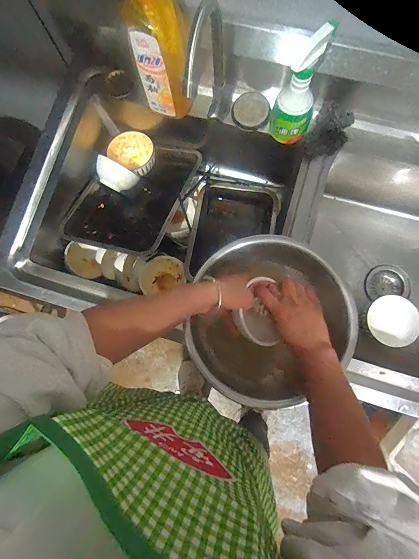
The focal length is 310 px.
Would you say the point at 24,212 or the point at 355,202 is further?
the point at 355,202

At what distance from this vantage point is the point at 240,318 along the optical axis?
46.9cm

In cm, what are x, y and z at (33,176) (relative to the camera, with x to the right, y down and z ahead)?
(-37.5, -21.9, 65.3)

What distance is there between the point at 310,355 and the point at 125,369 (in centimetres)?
100.8

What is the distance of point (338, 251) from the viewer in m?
0.874

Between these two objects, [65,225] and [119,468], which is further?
[65,225]

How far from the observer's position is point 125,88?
0.717m

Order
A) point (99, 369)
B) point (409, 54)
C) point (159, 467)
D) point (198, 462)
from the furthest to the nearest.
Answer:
point (409, 54) > point (99, 369) > point (198, 462) > point (159, 467)

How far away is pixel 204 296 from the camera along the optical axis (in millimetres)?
420

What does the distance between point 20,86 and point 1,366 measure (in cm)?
125.1

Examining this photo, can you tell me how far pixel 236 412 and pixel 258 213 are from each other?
81.0 centimetres

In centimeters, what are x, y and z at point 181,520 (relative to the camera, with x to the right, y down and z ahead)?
(-1.8, 15.8, 20.1)

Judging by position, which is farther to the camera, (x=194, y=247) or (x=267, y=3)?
(x=194, y=247)

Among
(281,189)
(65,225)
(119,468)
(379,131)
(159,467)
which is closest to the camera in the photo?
(119,468)

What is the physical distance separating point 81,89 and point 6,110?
69.1cm

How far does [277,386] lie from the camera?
532mm

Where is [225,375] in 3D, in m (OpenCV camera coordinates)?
(0.030, 0.175, 0.562)

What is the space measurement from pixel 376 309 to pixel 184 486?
2.045 feet

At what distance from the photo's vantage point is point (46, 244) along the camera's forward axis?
2.265 feet

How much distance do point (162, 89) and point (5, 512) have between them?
0.644 metres

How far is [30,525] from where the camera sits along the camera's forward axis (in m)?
0.166

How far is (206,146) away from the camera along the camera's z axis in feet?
2.628

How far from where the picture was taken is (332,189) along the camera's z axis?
0.766 meters
